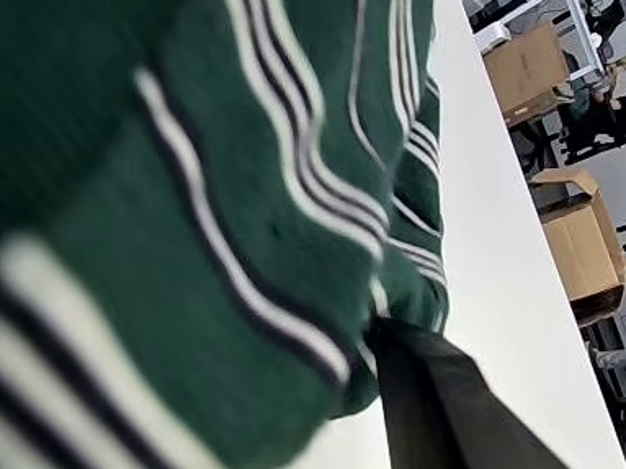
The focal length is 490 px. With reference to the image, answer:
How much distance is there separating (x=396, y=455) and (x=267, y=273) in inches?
1.42

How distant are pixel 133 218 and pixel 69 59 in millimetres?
19

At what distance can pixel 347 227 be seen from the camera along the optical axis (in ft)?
0.266

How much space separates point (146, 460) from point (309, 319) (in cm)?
2.9

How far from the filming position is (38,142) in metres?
0.058

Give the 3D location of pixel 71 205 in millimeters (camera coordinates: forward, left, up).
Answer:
(59, 29, 3)

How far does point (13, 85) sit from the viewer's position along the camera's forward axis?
0.057m

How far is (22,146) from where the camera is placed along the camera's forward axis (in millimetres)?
57

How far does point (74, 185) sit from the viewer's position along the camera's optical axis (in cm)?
5.9

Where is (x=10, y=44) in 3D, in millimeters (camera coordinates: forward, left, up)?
(57, 34, 21)

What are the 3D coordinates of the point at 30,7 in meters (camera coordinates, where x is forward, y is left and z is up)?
(0.058, 0.032, 0.025)

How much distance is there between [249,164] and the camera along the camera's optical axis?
70 millimetres

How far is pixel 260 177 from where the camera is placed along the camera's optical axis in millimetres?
71

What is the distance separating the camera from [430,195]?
12.7 cm

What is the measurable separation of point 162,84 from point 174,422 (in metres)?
0.044

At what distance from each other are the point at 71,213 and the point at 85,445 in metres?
0.028

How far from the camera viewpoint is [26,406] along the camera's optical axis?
0.184 feet
